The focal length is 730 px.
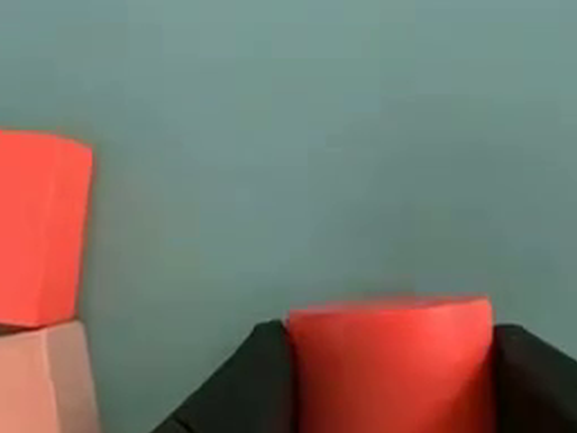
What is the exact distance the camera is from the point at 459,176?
0.402ft

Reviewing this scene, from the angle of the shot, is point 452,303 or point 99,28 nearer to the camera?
point 452,303

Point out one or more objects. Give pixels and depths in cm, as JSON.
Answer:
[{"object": "small orange block", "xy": [389, 402], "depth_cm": 8.9}]

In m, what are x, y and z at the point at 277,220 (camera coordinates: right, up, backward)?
(-0.002, -0.001, -0.126)

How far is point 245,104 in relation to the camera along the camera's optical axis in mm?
128

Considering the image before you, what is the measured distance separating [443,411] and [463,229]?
4.1 centimetres

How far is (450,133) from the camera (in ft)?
0.404

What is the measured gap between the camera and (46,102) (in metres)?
0.133

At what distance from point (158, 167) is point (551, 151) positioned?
0.067 metres

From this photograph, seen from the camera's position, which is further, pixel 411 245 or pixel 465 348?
pixel 411 245

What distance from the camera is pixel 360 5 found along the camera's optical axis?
0.126m

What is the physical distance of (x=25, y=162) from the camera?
118 millimetres

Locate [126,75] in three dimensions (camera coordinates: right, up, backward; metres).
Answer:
(-0.028, 0.024, -0.131)

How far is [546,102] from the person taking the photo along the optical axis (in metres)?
0.121

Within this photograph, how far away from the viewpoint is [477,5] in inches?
4.86

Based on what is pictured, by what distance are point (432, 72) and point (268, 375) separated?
63 millimetres
